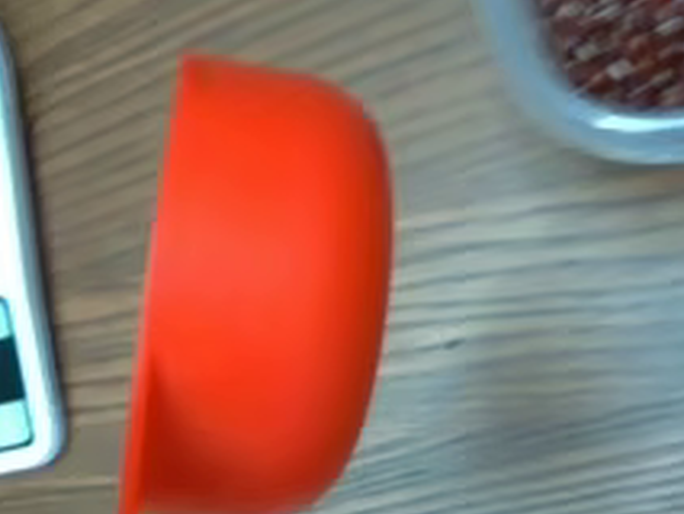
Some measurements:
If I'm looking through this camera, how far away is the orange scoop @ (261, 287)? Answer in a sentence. I'd say 11.5 centimetres.
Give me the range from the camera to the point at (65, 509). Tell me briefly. Depth: 36.8 centimetres.
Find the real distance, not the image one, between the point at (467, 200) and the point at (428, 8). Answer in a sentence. The distance is about 6.9 centimetres.
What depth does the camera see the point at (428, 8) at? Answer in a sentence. It's roughly 36.6 centimetres from the lens.
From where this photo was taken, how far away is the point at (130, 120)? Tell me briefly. Around 38.9 centimetres.
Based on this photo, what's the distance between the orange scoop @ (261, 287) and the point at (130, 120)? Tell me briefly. Estimated: 28.9 centimetres.
